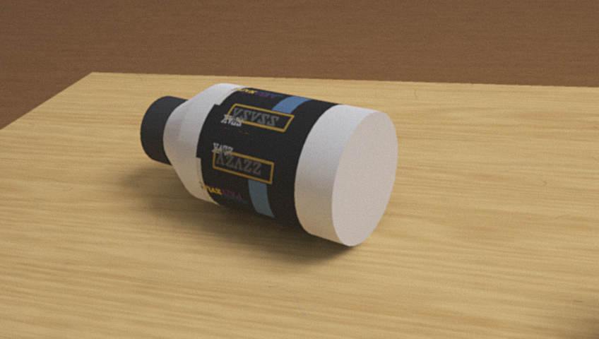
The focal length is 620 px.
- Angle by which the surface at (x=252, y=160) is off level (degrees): 66°
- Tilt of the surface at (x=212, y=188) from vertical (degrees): 13°
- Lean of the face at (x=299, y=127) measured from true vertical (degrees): 61°
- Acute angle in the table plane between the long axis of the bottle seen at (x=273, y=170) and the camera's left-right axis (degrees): 34°
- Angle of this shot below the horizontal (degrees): 28°
